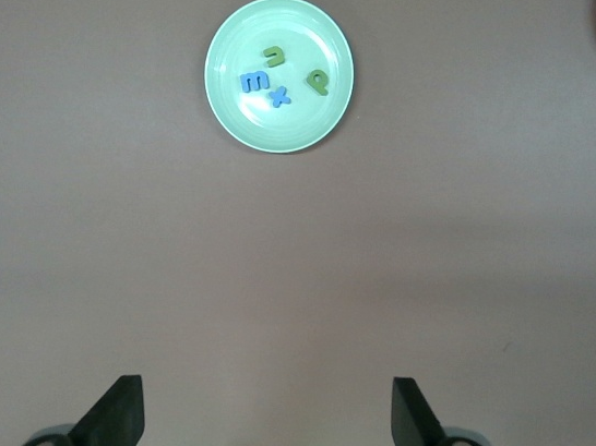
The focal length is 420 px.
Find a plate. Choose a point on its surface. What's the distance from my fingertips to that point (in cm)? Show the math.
Where the fingertips would meet: at (267, 401), depth ≈ 16.4 cm
Plate: at (279, 62), depth ≈ 58.0 cm
Ahead = object depth − fingertip depth = 58.0 − 16.4 = 41.6 cm
Right of the fingertips ≈ -0.9 cm
Down from the fingertips ≈ -30.8 cm
Total distance = √(ahead² + right² + down²) = √(41.6² + (-0.9)² + (-30.8)²) = 51.8 cm
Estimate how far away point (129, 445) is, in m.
0.14
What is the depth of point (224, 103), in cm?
58.5
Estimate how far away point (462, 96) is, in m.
0.58
